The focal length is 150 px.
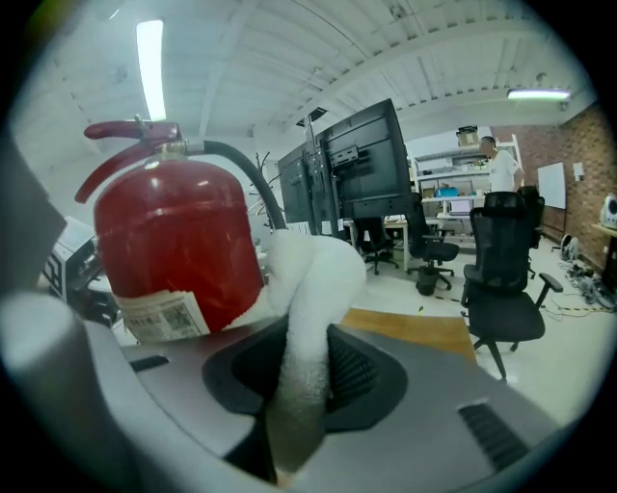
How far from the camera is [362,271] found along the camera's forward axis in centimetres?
11.1

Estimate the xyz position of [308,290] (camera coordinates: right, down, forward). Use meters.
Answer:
(0.001, 0.032, 0.098)

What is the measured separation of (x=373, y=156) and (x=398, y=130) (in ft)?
0.672

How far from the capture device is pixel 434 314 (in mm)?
1035

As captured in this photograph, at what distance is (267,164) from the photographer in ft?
7.582

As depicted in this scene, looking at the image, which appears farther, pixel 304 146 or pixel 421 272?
pixel 421 272

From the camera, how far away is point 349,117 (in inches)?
29.46

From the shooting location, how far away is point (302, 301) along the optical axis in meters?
0.096

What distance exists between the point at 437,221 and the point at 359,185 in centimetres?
198.5

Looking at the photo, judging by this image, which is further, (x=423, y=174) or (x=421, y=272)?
(x=423, y=174)

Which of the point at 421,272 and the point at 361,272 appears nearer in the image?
the point at 361,272

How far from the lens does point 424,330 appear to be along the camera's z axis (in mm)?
290

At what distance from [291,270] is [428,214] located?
345.4cm

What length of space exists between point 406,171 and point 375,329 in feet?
2.508

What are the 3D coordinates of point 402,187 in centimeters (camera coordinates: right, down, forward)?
(51.4, -31.0, 66.9)

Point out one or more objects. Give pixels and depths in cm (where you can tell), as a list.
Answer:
- cylinder (174, 237)
- cloth (313, 280): 10.0 cm

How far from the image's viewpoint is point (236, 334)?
0.067 m

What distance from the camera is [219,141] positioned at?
192.0 centimetres
